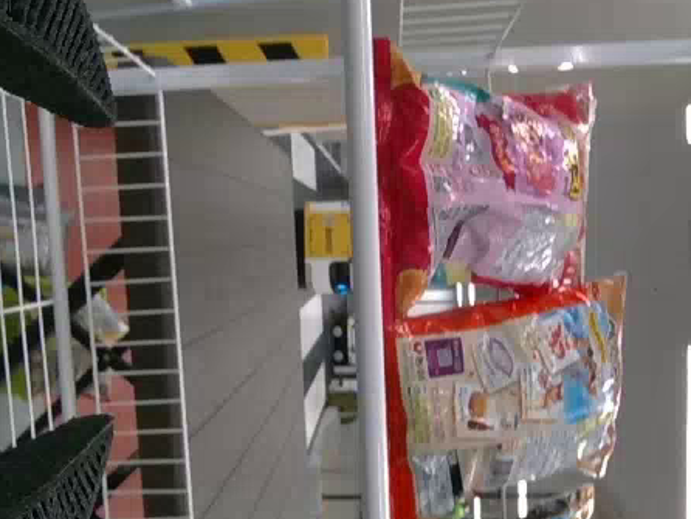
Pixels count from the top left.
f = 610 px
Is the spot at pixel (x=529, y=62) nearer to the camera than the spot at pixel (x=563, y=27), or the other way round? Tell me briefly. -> Going with the spot at pixel (x=529, y=62).
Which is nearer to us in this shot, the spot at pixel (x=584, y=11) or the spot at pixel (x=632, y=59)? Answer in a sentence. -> The spot at pixel (x=632, y=59) is nearer the lens.
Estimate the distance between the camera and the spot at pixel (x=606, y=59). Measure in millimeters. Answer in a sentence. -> It's 484 millimetres away.
